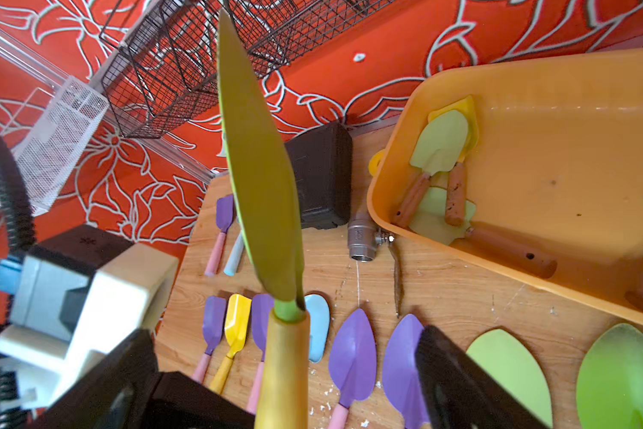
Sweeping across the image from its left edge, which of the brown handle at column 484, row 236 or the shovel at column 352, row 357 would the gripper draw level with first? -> the shovel
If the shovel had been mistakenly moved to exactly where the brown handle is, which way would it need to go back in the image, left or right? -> left
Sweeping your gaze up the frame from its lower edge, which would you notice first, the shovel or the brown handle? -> the shovel
